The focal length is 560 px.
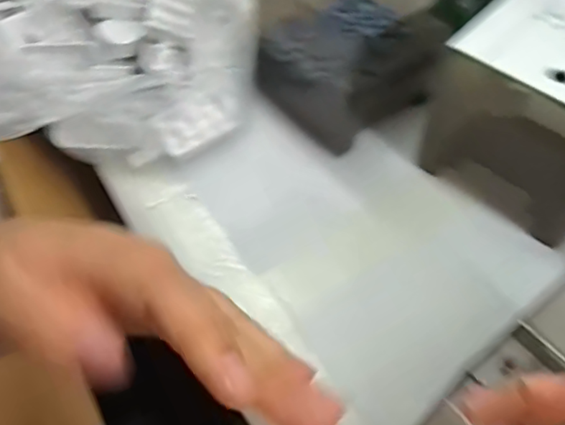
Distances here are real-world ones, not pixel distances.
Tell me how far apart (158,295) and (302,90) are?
1.430 feet

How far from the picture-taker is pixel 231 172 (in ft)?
1.761

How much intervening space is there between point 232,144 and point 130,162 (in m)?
0.100

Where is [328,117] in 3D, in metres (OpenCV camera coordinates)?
(0.045, -0.095, 0.560)

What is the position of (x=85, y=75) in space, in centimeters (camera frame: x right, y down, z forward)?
(-18.2, -12.7, 50.6)

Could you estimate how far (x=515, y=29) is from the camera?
1.547 feet

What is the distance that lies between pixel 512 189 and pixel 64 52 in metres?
0.446

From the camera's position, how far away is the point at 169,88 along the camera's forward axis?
52.8 cm

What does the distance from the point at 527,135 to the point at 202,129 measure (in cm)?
32.0

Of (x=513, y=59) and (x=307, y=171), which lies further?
(x=307, y=171)

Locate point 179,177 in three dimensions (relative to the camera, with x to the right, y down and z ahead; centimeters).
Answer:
(-9.9, -3.4, 52.6)

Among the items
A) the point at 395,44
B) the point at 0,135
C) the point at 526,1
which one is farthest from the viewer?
the point at 395,44

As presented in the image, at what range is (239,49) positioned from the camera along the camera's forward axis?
56.2cm

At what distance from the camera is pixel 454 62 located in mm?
544

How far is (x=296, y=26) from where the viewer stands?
559mm

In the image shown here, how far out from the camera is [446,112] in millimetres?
574

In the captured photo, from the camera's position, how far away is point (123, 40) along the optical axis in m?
0.568

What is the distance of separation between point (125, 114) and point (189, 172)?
79 mm

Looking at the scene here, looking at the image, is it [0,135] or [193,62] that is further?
[193,62]

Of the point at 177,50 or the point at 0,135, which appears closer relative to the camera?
the point at 0,135

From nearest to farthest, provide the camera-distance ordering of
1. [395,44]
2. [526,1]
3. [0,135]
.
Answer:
[0,135], [526,1], [395,44]

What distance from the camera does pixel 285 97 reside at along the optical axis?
22.16 inches

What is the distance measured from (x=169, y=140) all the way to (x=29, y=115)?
4.94 inches
